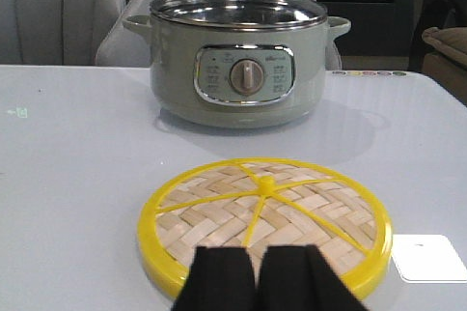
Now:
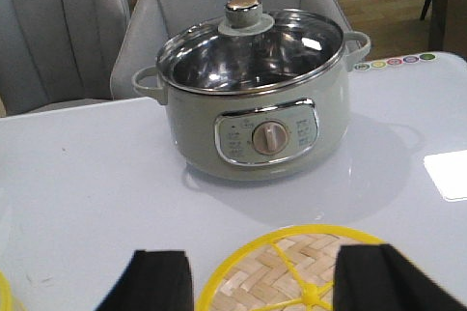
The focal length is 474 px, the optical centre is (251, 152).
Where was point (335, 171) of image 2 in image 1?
[303, 133]
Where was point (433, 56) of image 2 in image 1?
[405, 74]
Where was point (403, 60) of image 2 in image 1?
[377, 72]
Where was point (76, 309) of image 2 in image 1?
[25, 196]
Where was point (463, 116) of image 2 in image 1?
[427, 112]
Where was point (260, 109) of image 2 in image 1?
[242, 46]
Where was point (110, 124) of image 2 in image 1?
[90, 80]
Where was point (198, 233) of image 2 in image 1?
[162, 159]
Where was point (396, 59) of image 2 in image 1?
[370, 71]
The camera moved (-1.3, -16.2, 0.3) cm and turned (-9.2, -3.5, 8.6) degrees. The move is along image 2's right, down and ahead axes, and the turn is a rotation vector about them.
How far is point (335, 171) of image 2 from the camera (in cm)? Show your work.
In image 1: (303, 133)
Lens distortion: small
With the camera's turn undone = (303, 133) rotated by (9.2, 3.5, -8.6) degrees = (325, 45)
Parallax in y = 45 - 171 = -126 px
Pixels from centre = 45 - 152 = -107 px
Depth = (focal length × move down - pixels from centre × move ahead) / parallax = (474 × (-16.2) - (-107) × 0.3) / (-126) = (-7678.8 - (-32.1)) / (-126) = -7646.7 / (-126) = 60.7 cm
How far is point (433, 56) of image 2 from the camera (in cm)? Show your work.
In image 1: (405, 74)
Lens distortion: small
With the camera's turn undone = (405, 74) rotated by (9.2, 3.5, -8.6) degrees = (425, -36)
Parallax in y = -36 - 56 = -92 px
Pixels from centre = -36 - 152 = -188 px
Depth = (focal length × move down - pixels from centre × move ahead) / parallax = (474 × (-16.2) - (-188) × 0.3) / (-92) = (-7678.8 - (-56.4)) / (-92) = -7622.4 / (-92) = 82.9 cm
